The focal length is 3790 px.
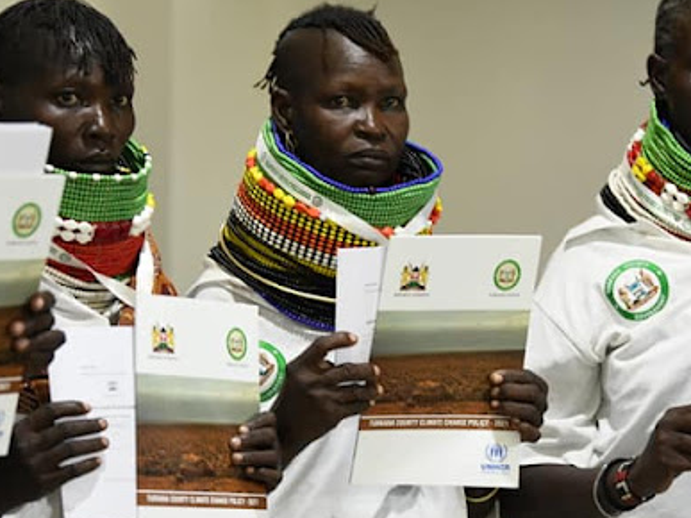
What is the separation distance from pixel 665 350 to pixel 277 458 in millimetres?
982

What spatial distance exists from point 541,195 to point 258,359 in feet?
22.4

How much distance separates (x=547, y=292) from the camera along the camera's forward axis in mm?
6271

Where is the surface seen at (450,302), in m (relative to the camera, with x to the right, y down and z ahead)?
(0.15, 0.06, 5.53)

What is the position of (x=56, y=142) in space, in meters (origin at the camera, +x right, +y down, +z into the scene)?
(-0.41, -0.16, 5.32)

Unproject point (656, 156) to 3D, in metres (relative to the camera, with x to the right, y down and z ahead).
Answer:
(0.51, -0.17, 6.24)

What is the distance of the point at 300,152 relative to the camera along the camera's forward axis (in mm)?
5958

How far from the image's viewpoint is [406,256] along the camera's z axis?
5.45 meters

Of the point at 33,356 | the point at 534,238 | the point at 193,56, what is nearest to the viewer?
the point at 33,356

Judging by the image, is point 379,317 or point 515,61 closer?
point 379,317

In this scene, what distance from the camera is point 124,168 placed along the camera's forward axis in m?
5.45

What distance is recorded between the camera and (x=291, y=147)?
5989 millimetres

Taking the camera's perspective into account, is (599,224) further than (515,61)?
No

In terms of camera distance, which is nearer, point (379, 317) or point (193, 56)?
point (379, 317)

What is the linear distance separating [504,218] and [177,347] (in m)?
7.09

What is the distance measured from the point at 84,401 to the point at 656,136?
1.49 meters

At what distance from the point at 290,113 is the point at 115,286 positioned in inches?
31.6

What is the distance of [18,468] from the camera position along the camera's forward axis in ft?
16.1

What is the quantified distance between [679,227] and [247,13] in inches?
247

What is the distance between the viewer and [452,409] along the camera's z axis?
5.61 metres

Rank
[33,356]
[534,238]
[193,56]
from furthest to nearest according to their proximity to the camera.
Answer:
[193,56]
[534,238]
[33,356]

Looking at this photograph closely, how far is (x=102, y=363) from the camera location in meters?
5.12

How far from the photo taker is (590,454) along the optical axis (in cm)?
617
